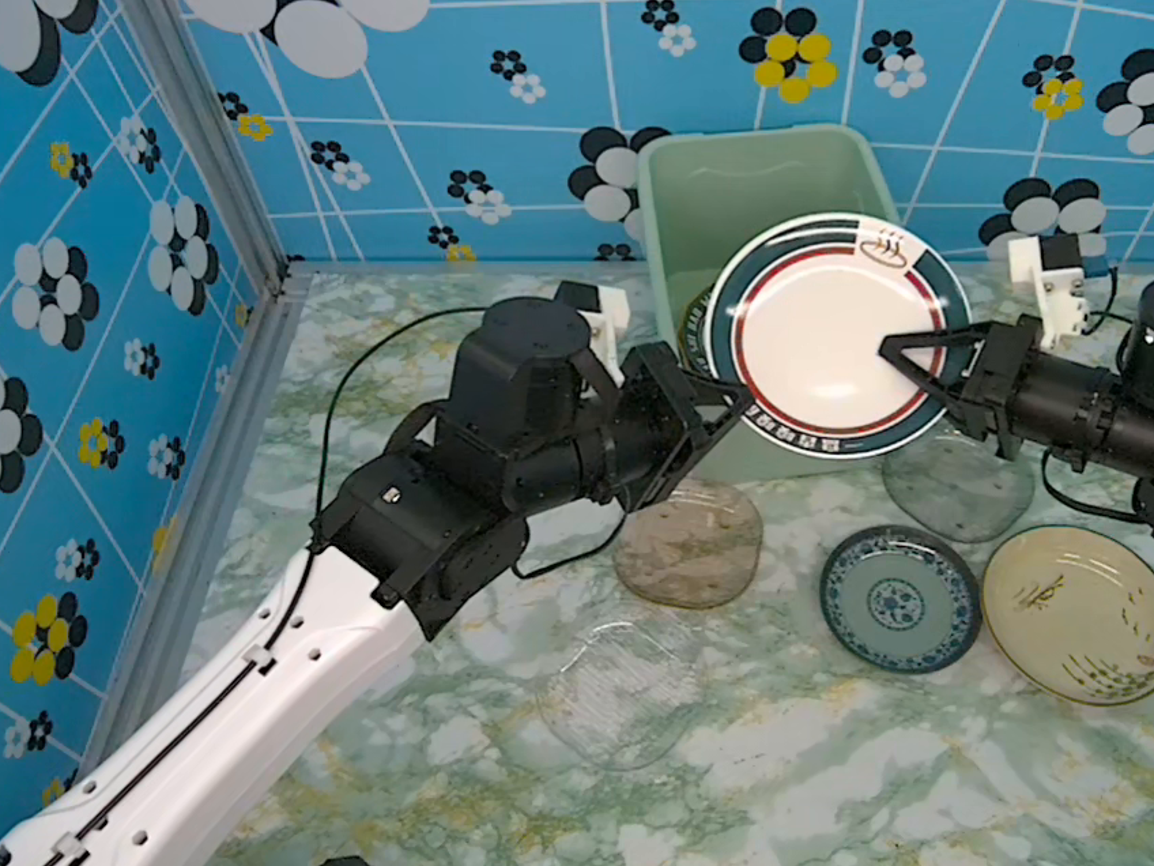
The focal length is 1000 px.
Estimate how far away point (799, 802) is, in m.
0.845
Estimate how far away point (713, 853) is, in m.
0.816
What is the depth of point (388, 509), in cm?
49.6
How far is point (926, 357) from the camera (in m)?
0.680
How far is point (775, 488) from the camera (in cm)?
103.1
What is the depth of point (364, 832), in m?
0.826
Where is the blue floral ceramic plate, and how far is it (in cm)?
(900, 598), 95.3 cm
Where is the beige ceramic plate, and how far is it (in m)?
(1077, 610), 0.941 m
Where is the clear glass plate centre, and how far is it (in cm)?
(623, 693), 90.0 cm
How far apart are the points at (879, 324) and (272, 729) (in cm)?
45.2
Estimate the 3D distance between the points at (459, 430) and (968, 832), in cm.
58.2
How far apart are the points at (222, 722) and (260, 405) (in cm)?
75.1
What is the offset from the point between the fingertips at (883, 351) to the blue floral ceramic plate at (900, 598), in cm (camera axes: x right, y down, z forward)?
6.6, 23.3, 25.9
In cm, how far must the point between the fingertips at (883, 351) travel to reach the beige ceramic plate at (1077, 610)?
41.5
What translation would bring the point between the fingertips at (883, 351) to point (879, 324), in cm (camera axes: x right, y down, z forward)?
-0.1, -1.9, 0.8
